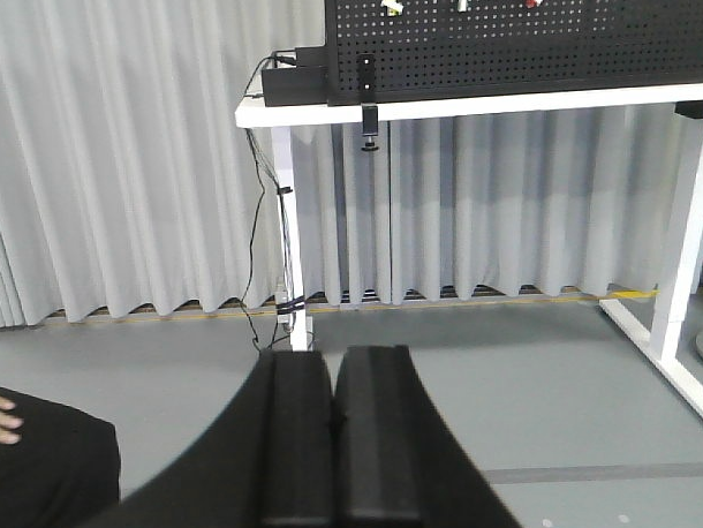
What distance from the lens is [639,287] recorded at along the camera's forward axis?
6.882 feet

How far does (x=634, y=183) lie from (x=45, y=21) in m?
1.923

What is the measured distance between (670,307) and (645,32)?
2.779 feet

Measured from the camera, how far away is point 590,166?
1.897m

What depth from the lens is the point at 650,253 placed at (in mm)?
2024

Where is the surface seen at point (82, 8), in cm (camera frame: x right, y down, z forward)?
(-80.0, -76.0, 164.7)

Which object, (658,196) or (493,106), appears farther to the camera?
(658,196)

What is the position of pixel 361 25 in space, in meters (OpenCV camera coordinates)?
(0.018, -0.436, 1.028)

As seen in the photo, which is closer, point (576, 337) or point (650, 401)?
point (650, 401)

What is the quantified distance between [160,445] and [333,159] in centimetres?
98.6

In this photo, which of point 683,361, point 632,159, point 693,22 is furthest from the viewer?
point 632,159

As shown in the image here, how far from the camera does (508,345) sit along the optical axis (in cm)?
182.4

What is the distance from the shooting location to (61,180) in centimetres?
185.8

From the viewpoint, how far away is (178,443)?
1.465 meters

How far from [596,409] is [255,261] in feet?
3.813

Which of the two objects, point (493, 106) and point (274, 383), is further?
point (493, 106)

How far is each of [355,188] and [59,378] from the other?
1100mm

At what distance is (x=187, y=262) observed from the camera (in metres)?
1.999

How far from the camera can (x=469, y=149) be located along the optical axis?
5.978ft

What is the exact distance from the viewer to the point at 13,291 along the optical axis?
1.936 m

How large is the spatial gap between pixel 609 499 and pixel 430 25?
1.052 meters

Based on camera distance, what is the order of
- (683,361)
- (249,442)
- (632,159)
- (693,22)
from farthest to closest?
(632,159) > (683,361) > (693,22) > (249,442)

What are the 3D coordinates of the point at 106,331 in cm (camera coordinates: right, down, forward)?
(-86.0, 23.7, 198.7)
